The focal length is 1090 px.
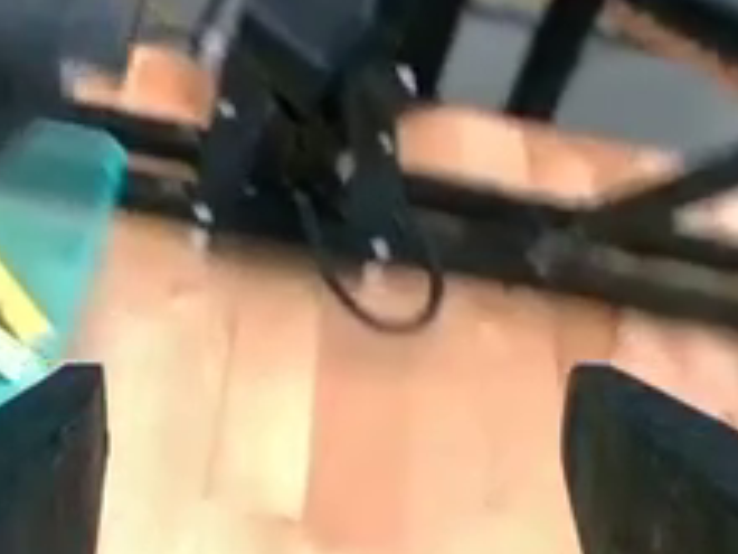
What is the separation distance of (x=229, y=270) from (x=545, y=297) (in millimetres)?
196

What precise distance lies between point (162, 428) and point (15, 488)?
48.1 cm

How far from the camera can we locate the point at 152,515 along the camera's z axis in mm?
507

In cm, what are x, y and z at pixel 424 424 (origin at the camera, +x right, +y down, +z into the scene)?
(2.7, 7.8, 59.1)

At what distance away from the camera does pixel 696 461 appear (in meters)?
0.084

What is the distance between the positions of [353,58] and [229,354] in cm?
17.3

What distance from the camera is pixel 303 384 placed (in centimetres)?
58.8

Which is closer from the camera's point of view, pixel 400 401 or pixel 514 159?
pixel 400 401

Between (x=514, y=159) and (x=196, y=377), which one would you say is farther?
(x=514, y=159)

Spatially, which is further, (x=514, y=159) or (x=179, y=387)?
(x=514, y=159)

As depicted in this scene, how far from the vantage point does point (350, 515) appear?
0.537m

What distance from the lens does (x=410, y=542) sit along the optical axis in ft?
1.755

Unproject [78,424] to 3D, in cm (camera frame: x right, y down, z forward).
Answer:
(-2.4, 1.2, 8.9)

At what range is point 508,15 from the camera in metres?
2.452

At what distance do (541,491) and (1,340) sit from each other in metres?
0.286

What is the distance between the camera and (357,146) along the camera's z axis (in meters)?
0.647

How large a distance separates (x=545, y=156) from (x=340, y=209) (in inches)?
7.92

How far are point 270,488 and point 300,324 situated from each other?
0.371 ft

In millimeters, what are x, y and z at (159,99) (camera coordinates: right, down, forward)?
(-142, -120, 716)

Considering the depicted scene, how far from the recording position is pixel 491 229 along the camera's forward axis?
26.80 inches

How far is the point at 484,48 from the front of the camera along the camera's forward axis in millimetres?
2308
